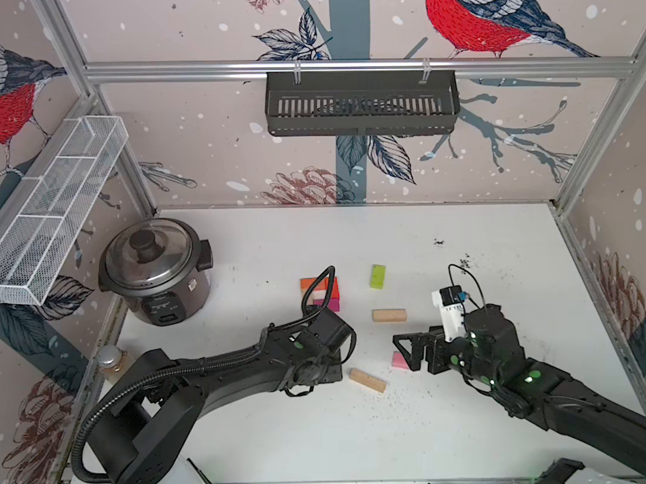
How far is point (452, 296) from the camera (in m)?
0.738
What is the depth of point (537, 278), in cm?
108.4
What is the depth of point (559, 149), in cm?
114.1
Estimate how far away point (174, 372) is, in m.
0.490
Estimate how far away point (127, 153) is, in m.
1.122
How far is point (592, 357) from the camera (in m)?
0.939
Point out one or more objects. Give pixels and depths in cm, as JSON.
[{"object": "glass spice jar", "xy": [108, 355], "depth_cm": 84.0}, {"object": "green block", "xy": [378, 272], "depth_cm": 109.0}]
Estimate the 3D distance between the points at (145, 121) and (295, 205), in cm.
45.1
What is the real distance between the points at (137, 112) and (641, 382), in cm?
132.3
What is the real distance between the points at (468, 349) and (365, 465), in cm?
32.6
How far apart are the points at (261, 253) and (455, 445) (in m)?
0.638
